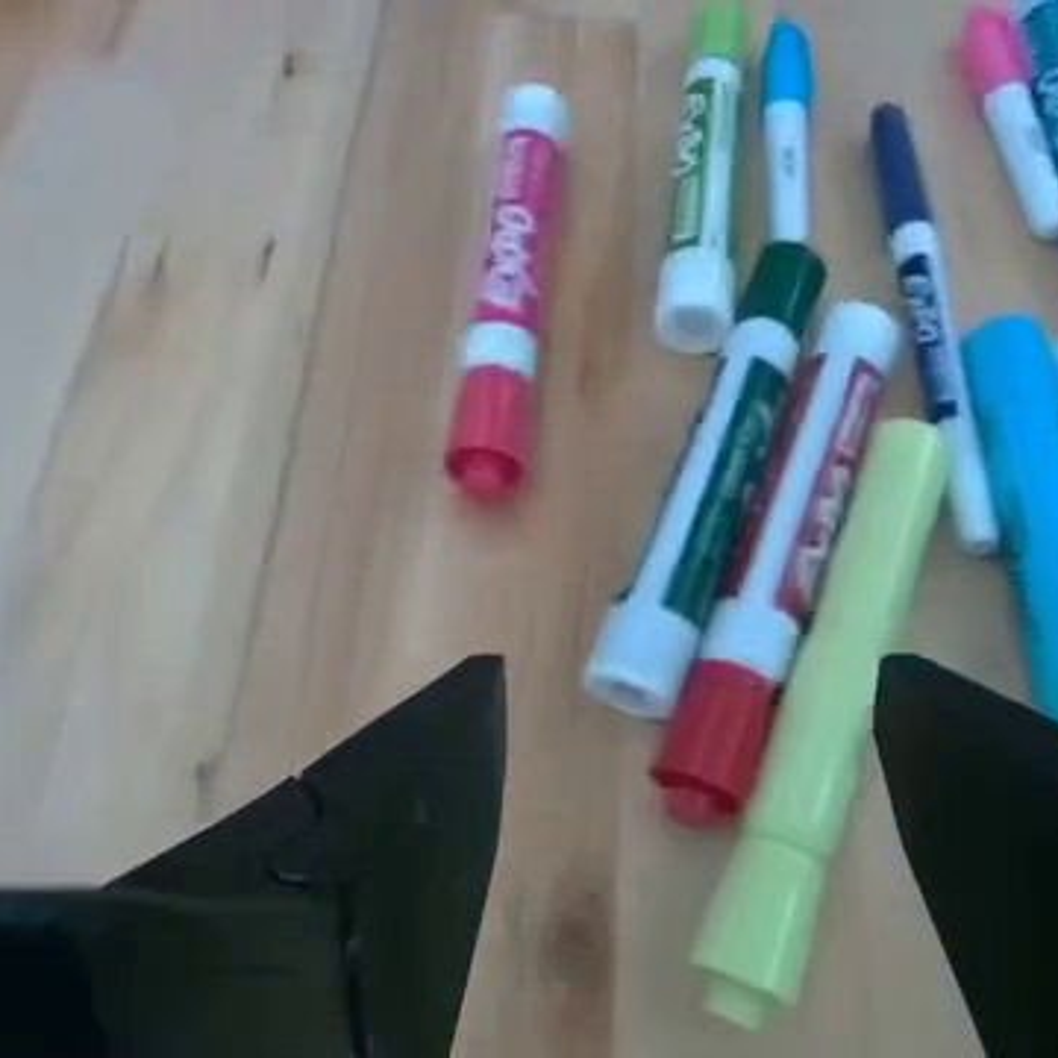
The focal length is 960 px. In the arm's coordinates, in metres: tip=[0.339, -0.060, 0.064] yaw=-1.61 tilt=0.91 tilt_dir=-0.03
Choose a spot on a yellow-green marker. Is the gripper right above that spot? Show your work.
Yellow-green marker: pixel (824, 747)
Where the gripper would land: (678, 862)
Offset right in the picture ≈ 0.025 m
Offset up in the picture ≈ 0.017 m
Picture right, in the arm's axes = (cos(yaw), sin(yaw)) = (cos(-1.61), sin(-1.61)) = (-0.039, -0.999)
Picture up, in the arm's axes = (-sin(yaw), cos(yaw)) = (0.999, -0.039)
Move = offset right × picture right + offset up × picture up = 0.025 × (-0.039, -0.999) + 0.017 × (0.999, -0.039) = (0.016, -0.026) m
Target = tip + move = (0.339, -0.060) + (0.016, -0.026) = (0.355, -0.086) m
Distance to move = √(0.016² + (-0.026)²) = 0.031 m
Lined up (within 0.02 m)? 0.031 ≥ 0.02, so no
